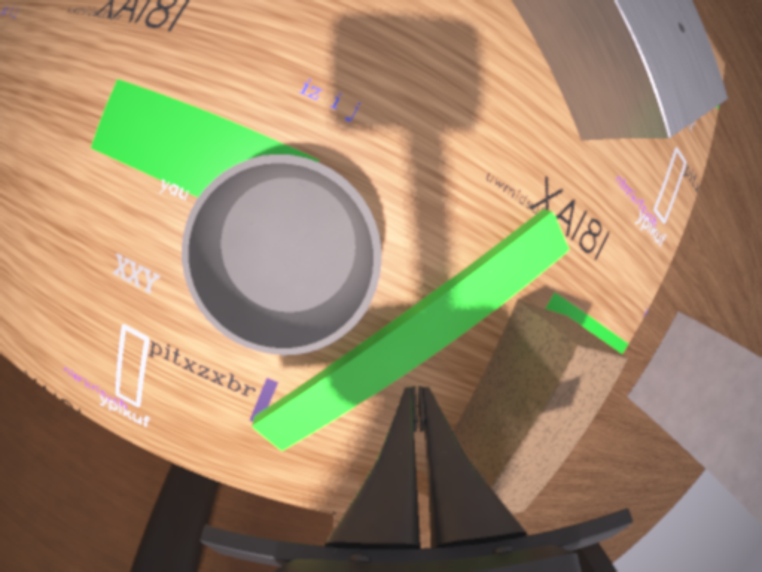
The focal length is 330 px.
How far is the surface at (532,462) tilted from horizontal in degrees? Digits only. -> 0
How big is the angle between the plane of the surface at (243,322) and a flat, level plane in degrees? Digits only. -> 82
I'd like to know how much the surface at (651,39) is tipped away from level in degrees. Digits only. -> 0
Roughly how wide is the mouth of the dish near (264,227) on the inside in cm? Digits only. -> 7
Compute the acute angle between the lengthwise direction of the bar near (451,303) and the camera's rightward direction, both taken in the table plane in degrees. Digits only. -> 36
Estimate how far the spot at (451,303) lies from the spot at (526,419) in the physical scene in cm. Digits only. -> 7
